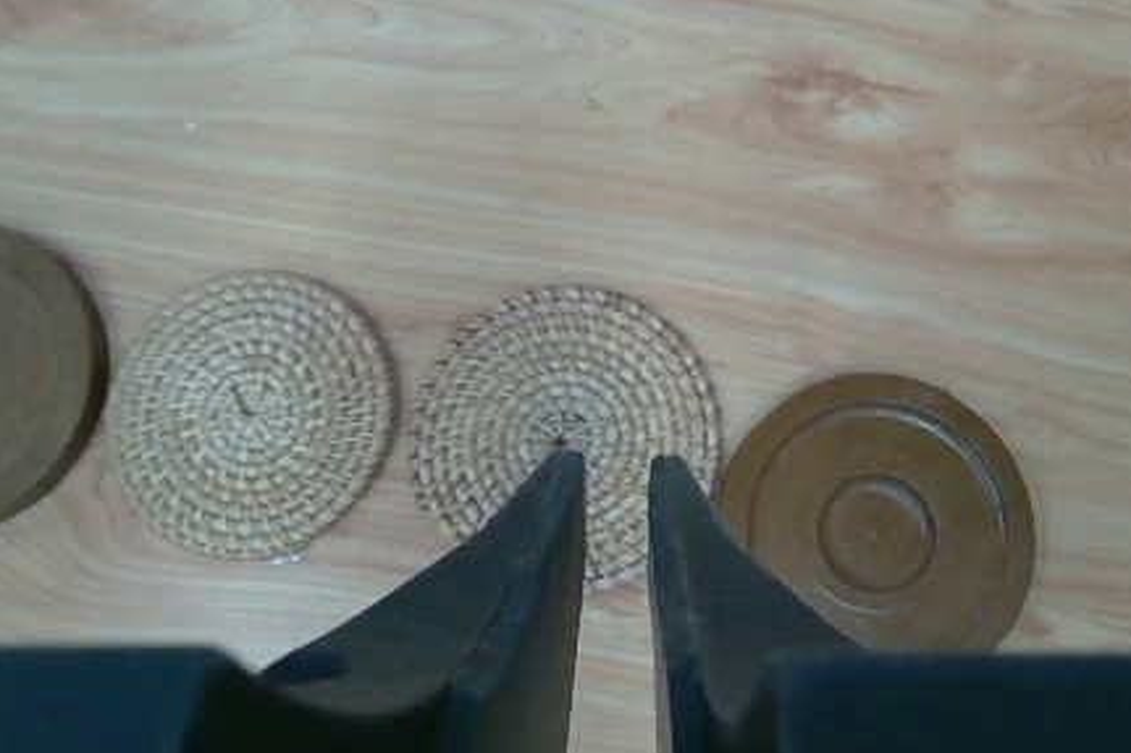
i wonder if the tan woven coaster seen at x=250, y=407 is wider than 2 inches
Yep.
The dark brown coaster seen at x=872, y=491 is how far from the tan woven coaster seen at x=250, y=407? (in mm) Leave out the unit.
217
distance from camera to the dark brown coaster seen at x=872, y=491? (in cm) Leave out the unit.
35.3
